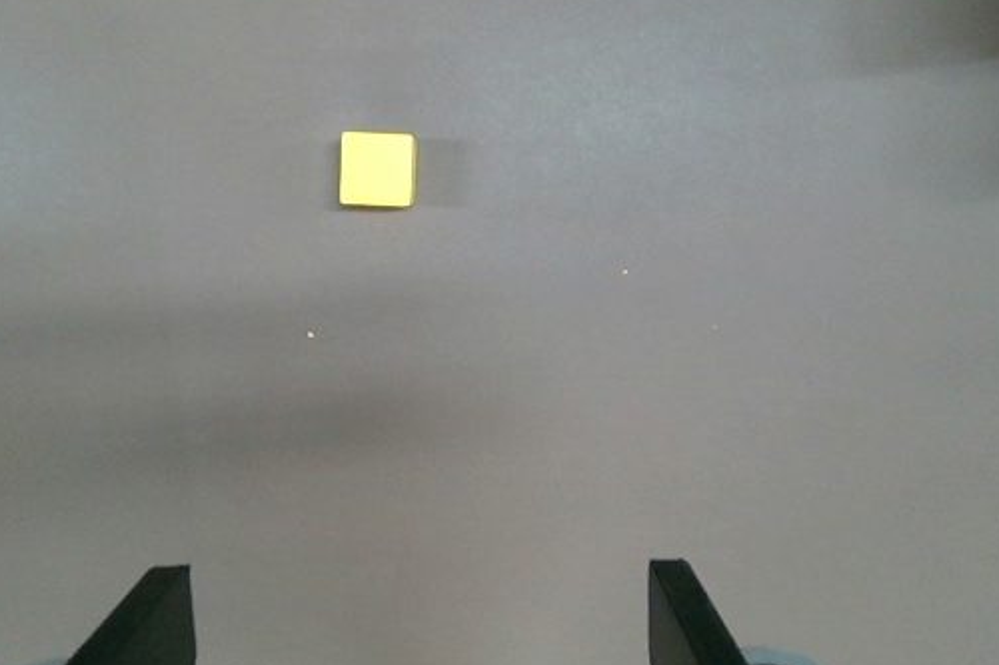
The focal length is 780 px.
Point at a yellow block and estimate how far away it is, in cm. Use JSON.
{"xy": [376, 160], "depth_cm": 52.7}
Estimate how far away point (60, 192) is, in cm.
58.9
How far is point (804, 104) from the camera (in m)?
0.574
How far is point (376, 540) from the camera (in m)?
0.624
